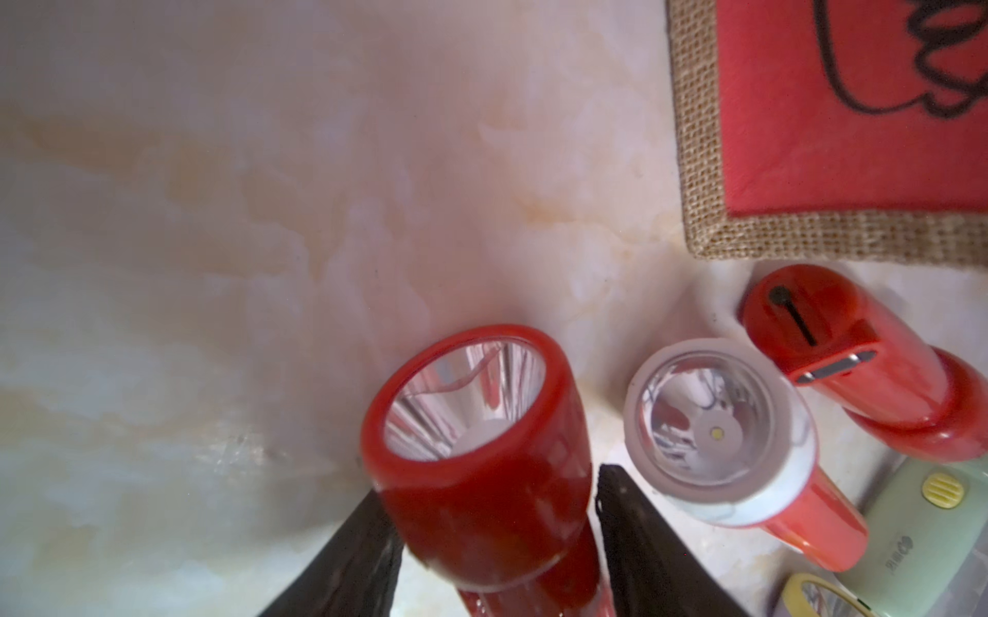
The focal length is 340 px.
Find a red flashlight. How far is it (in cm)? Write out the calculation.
Location: (516, 433)
Opposite edges: (376, 490), (591, 465)
Apparent size = √((591 - 376)² + (490 - 465)²) = 216 px
True size ≈ 4.6 cm
Distance = focal length × true size / apparent size = 340 × 4.6 / 216 = 7.2 cm
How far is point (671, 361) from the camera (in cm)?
11.2
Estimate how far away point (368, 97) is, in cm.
7.5
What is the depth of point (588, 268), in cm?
10.6
